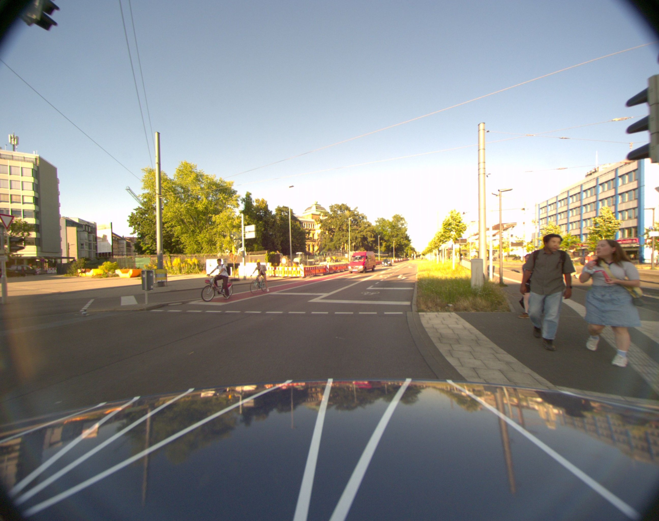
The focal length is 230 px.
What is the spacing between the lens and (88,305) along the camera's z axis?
33.9 ft

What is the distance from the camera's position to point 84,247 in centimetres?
7494

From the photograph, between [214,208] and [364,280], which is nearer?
[364,280]

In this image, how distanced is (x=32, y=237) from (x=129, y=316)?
78.7m

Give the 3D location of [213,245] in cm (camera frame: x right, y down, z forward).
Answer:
(-2450, -370, 4826)

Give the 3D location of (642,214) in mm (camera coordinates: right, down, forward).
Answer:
(52979, -8166, 39330)

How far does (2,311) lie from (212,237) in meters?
39.3

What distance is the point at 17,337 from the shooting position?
18.5ft

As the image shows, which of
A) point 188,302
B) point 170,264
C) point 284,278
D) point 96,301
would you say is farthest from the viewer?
point 170,264

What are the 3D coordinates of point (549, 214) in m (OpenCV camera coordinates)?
(63.83, -14.30, 67.61)

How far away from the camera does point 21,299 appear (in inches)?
510

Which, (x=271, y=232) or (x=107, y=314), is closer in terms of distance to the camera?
(x=107, y=314)

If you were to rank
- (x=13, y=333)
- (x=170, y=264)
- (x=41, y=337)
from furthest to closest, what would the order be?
1. (x=170, y=264)
2. (x=13, y=333)
3. (x=41, y=337)

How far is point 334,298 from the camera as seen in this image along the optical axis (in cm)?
979

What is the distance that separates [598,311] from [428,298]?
4.59 m

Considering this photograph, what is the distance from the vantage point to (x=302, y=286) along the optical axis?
51.1 ft

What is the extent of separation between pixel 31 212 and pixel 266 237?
57213 mm

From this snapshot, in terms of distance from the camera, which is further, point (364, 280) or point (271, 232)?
point (271, 232)

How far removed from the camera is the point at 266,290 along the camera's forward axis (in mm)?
12314

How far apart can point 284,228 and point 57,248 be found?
59629 mm

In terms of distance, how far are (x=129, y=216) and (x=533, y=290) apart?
66458mm

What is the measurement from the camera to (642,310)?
10.1 feet

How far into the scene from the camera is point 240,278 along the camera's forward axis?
74.4 ft
